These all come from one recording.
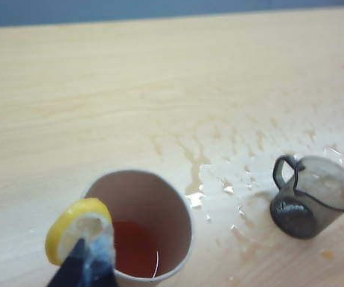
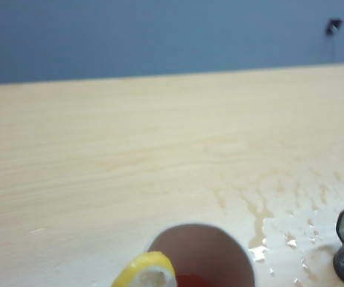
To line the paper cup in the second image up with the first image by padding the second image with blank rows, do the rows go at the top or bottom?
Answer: bottom
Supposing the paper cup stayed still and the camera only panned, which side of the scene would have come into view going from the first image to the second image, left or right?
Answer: left
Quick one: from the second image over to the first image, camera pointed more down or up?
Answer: down
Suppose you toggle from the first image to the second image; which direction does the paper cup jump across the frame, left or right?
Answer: right
